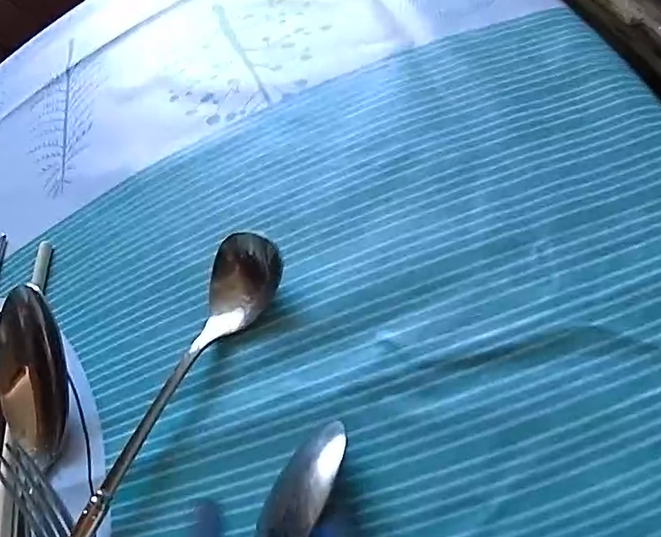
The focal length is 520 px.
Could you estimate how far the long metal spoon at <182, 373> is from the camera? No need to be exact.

0.15 metres

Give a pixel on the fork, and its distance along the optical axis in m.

<23, 487>, 0.15 metres

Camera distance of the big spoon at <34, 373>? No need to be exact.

0.15 metres

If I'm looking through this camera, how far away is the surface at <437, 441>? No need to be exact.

0.13 metres

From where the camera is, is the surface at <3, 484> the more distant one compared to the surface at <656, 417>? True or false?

True

